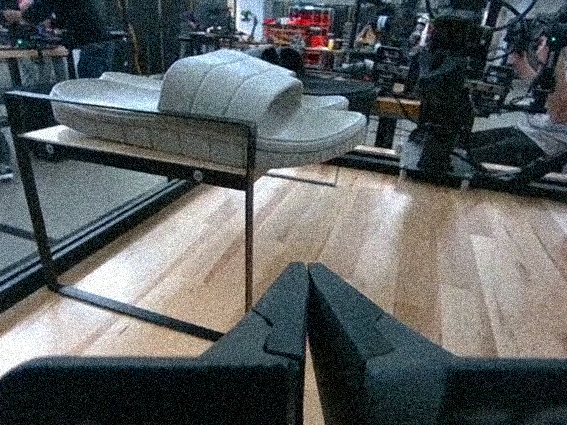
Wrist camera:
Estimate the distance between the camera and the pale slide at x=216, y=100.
Roughly 24.5 cm.
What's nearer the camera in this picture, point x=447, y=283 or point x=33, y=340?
Point x=33, y=340.
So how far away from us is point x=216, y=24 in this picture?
Roughly 451.9 cm.
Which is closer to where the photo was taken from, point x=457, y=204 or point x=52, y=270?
Point x=52, y=270.
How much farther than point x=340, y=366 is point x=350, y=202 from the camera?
Roughly 51.9 cm.
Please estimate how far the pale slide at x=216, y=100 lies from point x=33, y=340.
Roughly 23.8 cm.
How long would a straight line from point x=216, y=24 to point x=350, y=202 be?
Roughly 459.7 cm.
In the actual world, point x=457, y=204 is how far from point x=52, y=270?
Roughly 56.5 cm.
